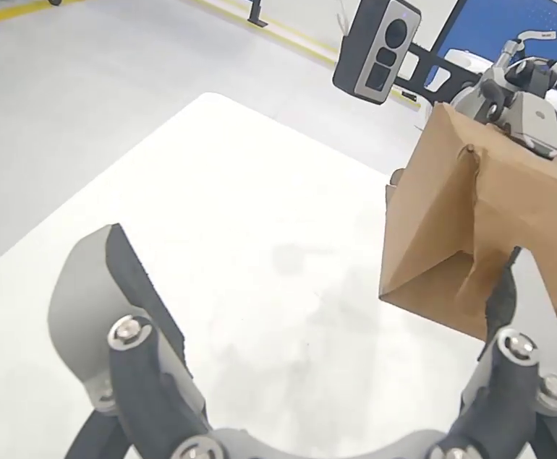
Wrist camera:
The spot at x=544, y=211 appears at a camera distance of 0.114 m.
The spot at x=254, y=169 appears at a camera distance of 0.540 m.
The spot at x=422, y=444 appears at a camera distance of 0.059 m.
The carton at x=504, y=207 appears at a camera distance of 0.116 m.
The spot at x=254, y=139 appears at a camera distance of 0.594 m.
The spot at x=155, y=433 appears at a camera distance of 0.066 m.
